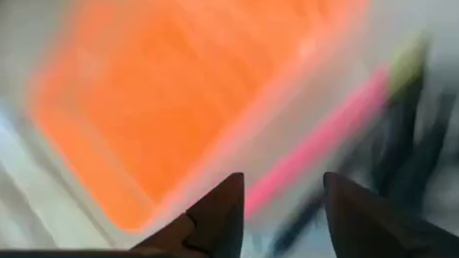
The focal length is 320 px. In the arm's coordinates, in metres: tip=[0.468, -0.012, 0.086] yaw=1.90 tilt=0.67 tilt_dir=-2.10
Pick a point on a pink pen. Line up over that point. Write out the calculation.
Pink pen: pixel (315, 148)
Where the gripper would land: (339, 178)
Offset right in the image ~ -0.014 m
Offset up in the image ~ 0.017 m
Image right, in the arm's axes = (cos(yaw), sin(yaw)) = (cos(1.90), sin(1.90)) = (-0.323, 0.946)
Image up, in the arm's axes = (-sin(yaw), cos(yaw)) = (-0.946, -0.323)
Move = offset right * image right + offset up * image up = -0.014 * (-0.323, 0.946) + 0.017 * (-0.946, -0.323) = (-0.012, -0.019) m
New position = tip + move = (0.468, -0.012) + (-0.012, -0.019) = (0.456, -0.031) m
Distance to move = sqrt((-0.012)**2 + (-0.019)**2) = 0.022 m
Lined up before moving (within 0.02 m)? 0.022 >= 0.02, so no
